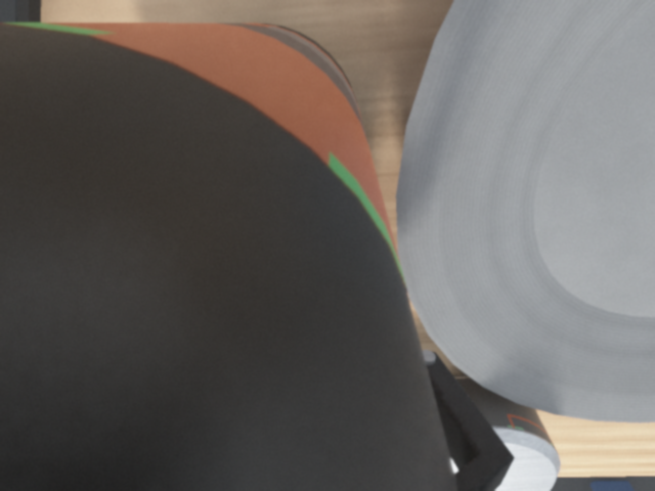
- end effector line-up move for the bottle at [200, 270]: left 4 millimeters; up 87 millimeters
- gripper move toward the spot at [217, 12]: left 35 millimeters; up 97 millimeters; forward 8 millimeters
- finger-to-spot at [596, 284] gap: 109 millimeters
